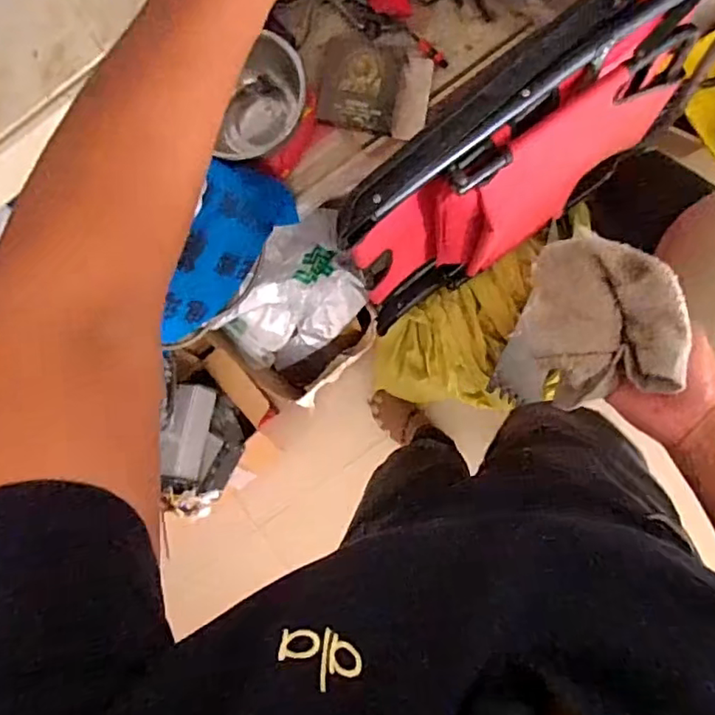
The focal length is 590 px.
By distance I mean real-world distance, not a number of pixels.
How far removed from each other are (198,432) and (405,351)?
0.460 metres

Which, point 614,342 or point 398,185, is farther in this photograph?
point 398,185

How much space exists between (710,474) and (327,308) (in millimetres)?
839

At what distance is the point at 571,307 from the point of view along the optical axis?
0.462 meters

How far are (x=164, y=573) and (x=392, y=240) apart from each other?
0.776 m

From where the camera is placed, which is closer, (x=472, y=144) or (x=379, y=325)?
(x=472, y=144)

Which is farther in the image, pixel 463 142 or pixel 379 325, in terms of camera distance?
pixel 379 325

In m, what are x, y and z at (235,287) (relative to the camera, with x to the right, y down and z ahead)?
(-0.195, -0.116, 0.954)

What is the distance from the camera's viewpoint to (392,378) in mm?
1305

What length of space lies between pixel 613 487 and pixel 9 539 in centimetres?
50.1

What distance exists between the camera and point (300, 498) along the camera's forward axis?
4.670 feet

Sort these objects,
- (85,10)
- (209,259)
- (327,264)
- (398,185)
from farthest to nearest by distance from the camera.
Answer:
(327,264) > (209,259) > (398,185) > (85,10)

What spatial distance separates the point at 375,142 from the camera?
0.946m

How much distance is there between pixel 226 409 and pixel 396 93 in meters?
0.712

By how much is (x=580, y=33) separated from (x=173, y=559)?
44.40 inches

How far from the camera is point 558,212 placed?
1117mm

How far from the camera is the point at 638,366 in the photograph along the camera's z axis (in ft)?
1.435

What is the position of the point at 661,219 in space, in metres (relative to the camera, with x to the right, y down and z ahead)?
(0.624, -0.284, 1.166)

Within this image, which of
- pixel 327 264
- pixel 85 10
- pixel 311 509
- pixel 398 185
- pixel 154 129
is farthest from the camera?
pixel 311 509

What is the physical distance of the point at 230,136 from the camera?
0.940m

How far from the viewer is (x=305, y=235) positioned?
117.8 cm

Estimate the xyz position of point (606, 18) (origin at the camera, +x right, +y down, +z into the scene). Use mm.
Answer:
(309, -421, 697)

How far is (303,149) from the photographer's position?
944 mm
